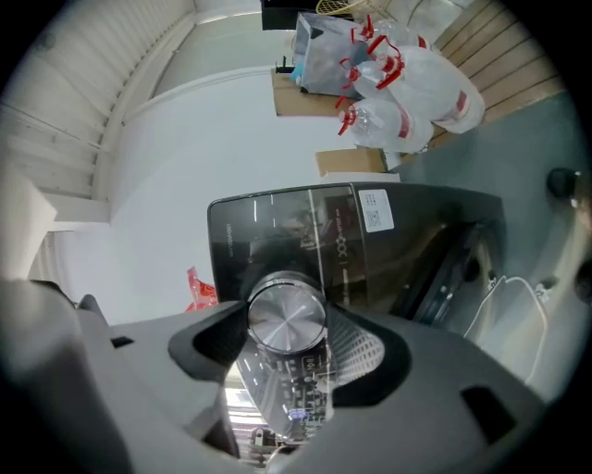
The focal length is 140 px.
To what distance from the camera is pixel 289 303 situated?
3.60 inches

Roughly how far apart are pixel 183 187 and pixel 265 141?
64.9cm

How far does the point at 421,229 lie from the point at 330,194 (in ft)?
0.37

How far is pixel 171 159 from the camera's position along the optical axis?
77.9cm

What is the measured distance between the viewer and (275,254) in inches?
4.83

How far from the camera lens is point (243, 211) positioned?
0.12m

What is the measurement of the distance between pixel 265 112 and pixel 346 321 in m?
1.25

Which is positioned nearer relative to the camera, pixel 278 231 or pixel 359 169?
pixel 278 231

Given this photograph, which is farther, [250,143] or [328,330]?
[250,143]

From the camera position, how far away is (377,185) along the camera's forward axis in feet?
0.40

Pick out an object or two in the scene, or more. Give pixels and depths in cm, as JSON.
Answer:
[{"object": "silver dial", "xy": [287, 313], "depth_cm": 9.1}]

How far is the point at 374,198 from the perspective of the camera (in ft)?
0.40

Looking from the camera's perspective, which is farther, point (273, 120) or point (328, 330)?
point (273, 120)

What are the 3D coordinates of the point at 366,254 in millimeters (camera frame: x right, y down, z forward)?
(70, 16, 119)

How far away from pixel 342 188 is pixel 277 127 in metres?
1.03

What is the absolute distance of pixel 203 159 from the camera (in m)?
0.81

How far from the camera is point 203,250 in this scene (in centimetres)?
82.8

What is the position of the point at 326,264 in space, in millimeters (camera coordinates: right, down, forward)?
(32, 25, 122)
